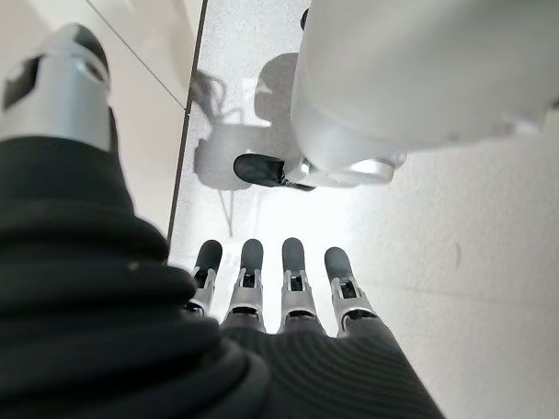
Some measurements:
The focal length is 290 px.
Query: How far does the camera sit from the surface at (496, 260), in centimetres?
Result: 68.8 centimetres.
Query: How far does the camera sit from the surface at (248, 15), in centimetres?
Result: 60.8 centimetres.
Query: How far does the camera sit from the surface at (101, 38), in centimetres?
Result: 27.3 centimetres.
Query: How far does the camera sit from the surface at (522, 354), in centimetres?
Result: 70.0 centimetres.
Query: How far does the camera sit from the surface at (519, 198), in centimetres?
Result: 69.5 centimetres.
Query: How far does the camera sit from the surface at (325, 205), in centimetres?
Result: 63.3 centimetres.
